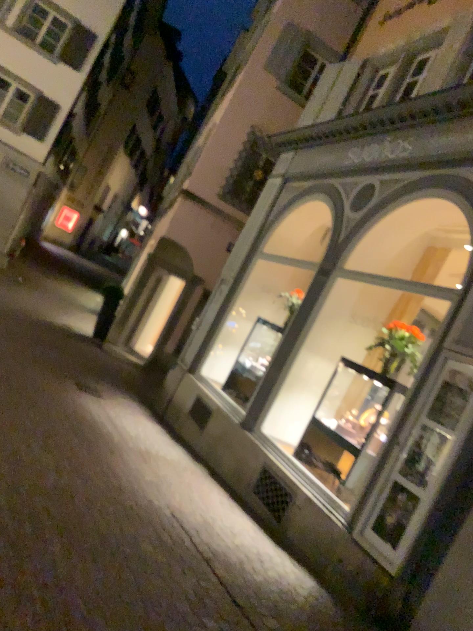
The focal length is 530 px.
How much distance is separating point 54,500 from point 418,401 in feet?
8.82

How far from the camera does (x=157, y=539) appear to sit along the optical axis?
3.47 m

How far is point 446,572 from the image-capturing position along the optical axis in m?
3.42

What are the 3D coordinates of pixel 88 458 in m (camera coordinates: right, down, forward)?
(-1.24, 1.26, 4.47)

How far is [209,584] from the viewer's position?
318cm

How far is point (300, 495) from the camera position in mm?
4730

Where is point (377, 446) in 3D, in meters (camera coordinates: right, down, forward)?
(1.21, 1.18, 4.54)

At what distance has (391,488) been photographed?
3.96 meters

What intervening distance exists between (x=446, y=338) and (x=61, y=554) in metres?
3.04

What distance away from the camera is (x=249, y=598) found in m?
3.20

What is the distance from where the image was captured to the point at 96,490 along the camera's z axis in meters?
3.82

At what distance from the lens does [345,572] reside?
3.88 metres

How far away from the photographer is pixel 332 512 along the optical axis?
4.36 meters

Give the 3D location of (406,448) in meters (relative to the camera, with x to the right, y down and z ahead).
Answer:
(1.28, 1.05, 3.96)
